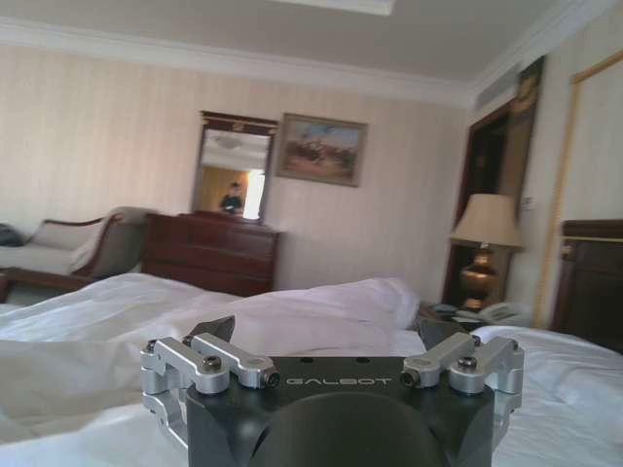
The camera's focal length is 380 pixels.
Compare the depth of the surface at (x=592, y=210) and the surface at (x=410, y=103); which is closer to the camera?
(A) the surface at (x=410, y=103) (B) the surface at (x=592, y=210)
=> (B)
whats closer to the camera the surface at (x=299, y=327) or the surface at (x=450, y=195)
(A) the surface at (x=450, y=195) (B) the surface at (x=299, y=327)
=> (B)
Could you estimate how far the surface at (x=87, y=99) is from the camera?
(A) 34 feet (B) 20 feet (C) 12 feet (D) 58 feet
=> (C)
